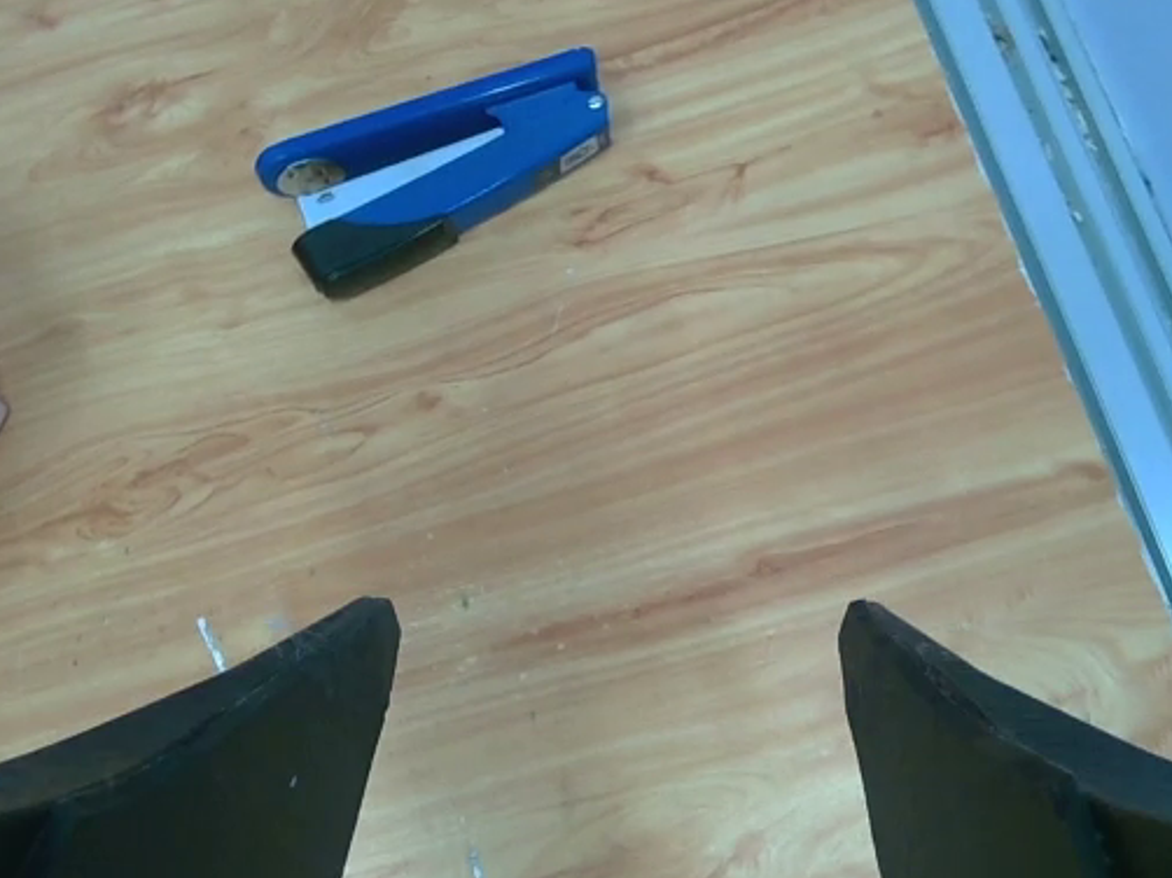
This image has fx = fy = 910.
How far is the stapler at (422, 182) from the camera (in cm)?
38.8
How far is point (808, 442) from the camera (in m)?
0.38
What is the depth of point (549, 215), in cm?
40.6
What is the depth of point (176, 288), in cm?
40.8
